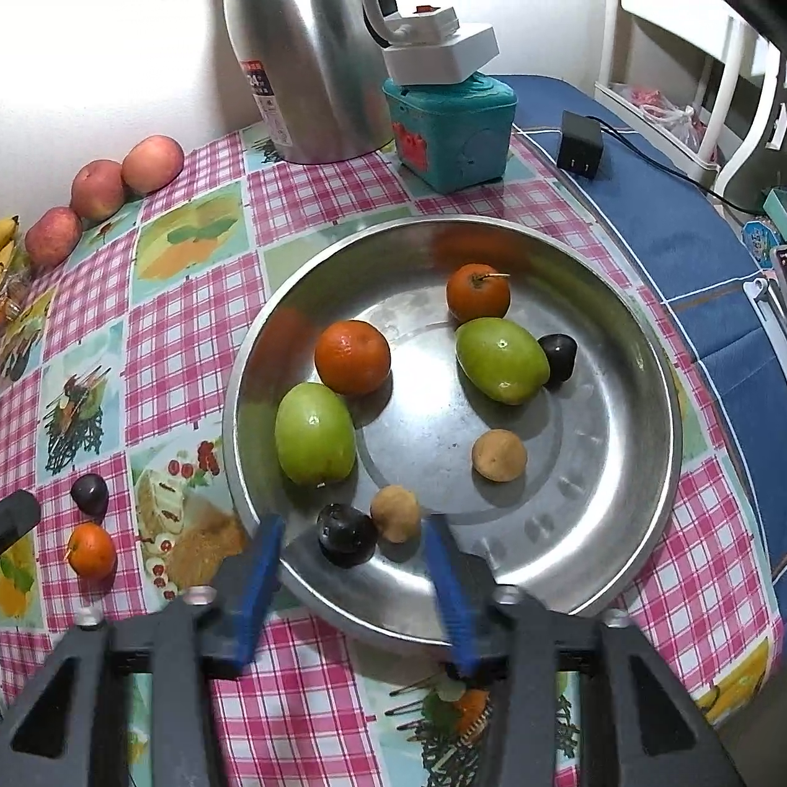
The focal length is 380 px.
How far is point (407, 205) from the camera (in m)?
0.25
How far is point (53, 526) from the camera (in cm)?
22.5
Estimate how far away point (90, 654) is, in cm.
5.1
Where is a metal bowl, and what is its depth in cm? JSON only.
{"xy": [570, 530], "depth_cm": 16.2}
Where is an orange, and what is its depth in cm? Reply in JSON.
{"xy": [353, 351], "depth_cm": 18.1}
